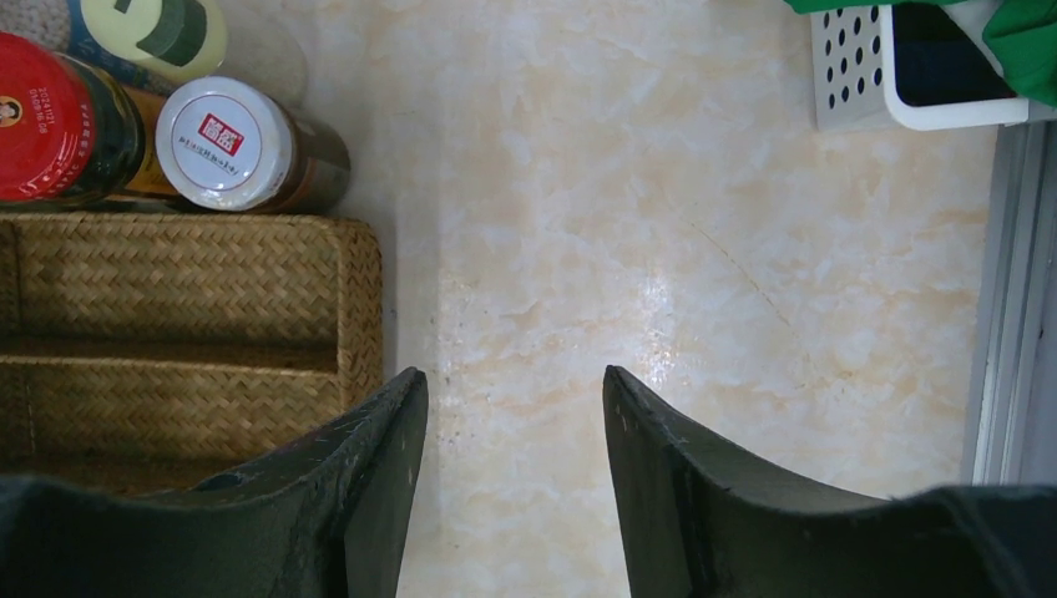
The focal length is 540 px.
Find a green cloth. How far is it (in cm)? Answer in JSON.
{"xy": [1022, 25], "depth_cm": 22.7}
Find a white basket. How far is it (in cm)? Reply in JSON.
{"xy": [853, 40], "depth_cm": 27.6}
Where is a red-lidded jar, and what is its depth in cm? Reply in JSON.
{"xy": [79, 156], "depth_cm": 22.1}
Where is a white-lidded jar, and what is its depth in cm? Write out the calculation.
Pixel: (251, 158)
Edge pixels: (222, 210), (277, 103)
Size in pixels = √((277 - 222)² + (210 - 103)²) = 120 px
Physical size ≈ 5.8 cm
Distance from the camera = focal length × physical size / size in pixels = 540 × 5.8 / 120 = 26.1 cm
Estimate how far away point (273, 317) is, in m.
0.36
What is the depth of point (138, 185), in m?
0.26
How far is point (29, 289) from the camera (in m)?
0.36
